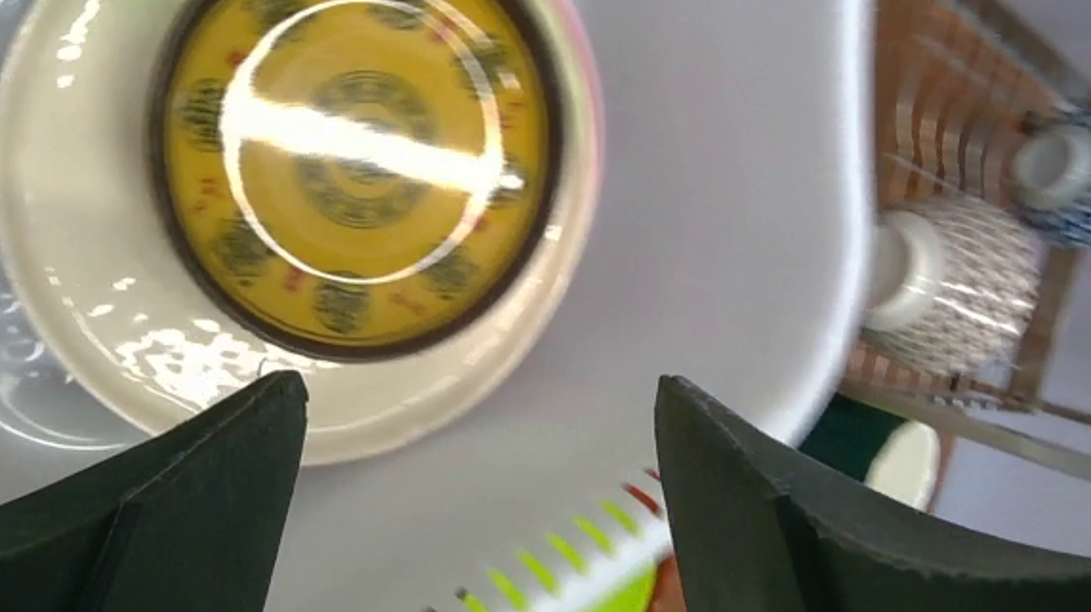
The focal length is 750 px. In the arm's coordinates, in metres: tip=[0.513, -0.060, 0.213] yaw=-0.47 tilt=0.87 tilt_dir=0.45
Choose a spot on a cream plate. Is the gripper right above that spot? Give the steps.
Cream plate: at (71, 277)
Going straight down, the gripper lands at: (272, 277)
Gap right in the picture ≈ -0.056 m
Gap up in the picture ≈ 0.005 m
Picture right, in the arm's axes = (cos(yaw), sin(yaw)) = (cos(-0.47), sin(-0.47)) = (0.892, -0.453)
Picture up, in the arm's axes = (-sin(yaw), cos(yaw)) = (0.453, 0.892)
Move = gap right · picture right + gap up · picture up = -0.056 · (0.892, -0.453) + 0.005 · (0.453, 0.892) = (-0.048, 0.030) m
Target = tip + move = (0.513, -0.060) + (-0.048, 0.030) = (0.465, -0.030) m
Length of the move = √((-0.048)² + 0.030²) = 0.057 m
Lined up (within 0.02 m)? 0.057 ≥ 0.02, so no
